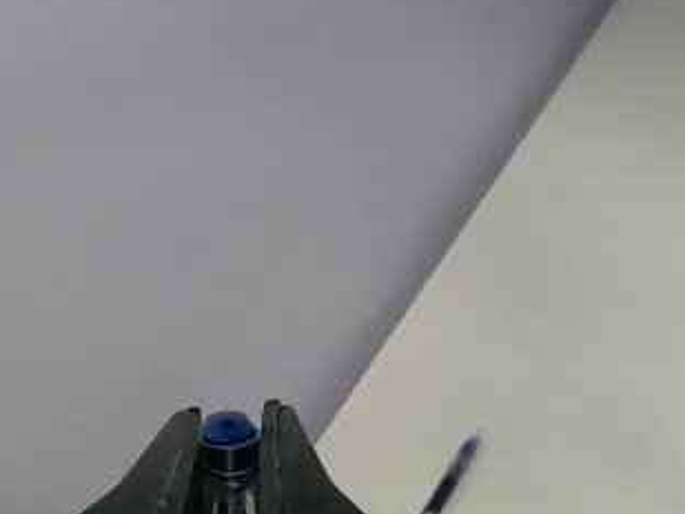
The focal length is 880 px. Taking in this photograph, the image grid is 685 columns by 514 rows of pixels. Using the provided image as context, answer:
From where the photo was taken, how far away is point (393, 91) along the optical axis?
27.86 inches

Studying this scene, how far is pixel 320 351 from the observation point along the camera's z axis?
0.747 metres

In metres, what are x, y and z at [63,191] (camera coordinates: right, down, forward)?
(-0.209, -0.049, 0.644)

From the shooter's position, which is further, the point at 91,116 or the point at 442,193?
the point at 442,193

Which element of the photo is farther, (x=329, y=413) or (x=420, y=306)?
(x=329, y=413)

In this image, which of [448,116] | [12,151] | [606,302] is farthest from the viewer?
[448,116]

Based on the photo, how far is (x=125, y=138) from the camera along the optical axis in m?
0.649

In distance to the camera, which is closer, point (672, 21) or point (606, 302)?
point (606, 302)

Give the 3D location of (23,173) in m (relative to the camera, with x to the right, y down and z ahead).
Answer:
(-0.235, -0.061, 0.631)

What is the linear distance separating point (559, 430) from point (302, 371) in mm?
280

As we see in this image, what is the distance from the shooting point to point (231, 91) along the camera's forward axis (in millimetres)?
667

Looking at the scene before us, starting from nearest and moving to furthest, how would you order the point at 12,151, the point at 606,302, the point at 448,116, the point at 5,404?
the point at 606,302, the point at 12,151, the point at 5,404, the point at 448,116

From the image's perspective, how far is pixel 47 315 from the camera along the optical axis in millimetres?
664

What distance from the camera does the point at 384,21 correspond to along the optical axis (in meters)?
0.691

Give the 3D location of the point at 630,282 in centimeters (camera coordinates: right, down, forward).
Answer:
(17.1, 1.6, 54.0)

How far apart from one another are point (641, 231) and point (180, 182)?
331 millimetres

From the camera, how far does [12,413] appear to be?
675mm

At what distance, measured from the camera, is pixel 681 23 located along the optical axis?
648 millimetres

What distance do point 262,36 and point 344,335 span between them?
0.255 m

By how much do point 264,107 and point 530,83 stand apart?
0.225m

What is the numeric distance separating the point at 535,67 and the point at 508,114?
0.139ft

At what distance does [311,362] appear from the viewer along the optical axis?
0.747 meters

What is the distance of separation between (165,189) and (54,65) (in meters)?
0.121
